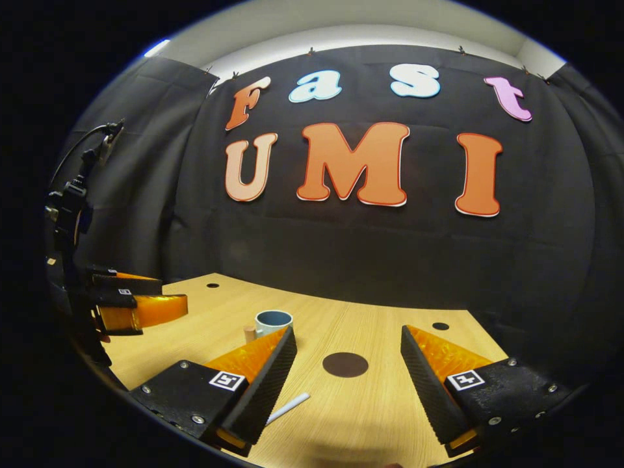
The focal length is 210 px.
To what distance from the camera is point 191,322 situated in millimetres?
451

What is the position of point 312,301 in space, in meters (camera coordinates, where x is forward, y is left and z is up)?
(0.680, 0.003, -0.259)

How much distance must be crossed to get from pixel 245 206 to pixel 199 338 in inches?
24.02

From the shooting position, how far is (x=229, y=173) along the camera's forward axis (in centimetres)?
87.0

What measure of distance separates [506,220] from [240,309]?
34.06 inches

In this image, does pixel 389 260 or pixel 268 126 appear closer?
pixel 389 260

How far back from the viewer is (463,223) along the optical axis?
1.595ft

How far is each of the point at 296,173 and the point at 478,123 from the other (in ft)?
2.147

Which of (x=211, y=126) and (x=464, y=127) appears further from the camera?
(x=211, y=126)

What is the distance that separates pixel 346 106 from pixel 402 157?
0.975ft

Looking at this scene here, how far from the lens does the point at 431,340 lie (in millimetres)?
100

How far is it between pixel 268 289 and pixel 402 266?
50.5 cm

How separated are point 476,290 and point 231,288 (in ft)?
2.863

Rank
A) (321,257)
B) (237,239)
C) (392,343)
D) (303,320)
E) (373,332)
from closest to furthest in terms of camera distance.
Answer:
(392,343) → (373,332) → (303,320) → (321,257) → (237,239)

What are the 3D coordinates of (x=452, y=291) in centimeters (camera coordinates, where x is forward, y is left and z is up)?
(52.4, -43.6, -20.8)

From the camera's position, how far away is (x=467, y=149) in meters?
0.439

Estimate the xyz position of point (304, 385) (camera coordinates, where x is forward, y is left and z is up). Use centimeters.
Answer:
(26.8, 2.9, -29.3)

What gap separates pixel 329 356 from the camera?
1.191 feet

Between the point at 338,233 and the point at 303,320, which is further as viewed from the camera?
the point at 338,233

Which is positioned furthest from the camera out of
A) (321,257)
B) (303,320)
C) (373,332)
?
(321,257)

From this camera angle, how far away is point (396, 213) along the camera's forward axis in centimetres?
57.7

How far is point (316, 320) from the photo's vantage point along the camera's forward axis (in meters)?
0.540

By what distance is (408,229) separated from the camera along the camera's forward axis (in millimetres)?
568
